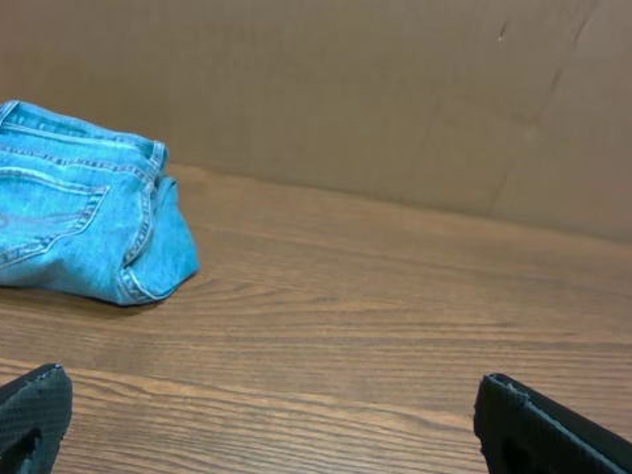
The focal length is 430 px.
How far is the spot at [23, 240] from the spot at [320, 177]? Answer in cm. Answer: 41.4
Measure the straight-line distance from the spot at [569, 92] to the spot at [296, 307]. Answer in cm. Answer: 48.7
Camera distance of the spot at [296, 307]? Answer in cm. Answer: 38.6
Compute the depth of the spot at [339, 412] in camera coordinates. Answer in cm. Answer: 30.0
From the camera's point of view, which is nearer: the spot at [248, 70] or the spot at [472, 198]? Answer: spot at [248, 70]
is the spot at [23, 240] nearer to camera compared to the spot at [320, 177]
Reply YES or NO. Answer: YES
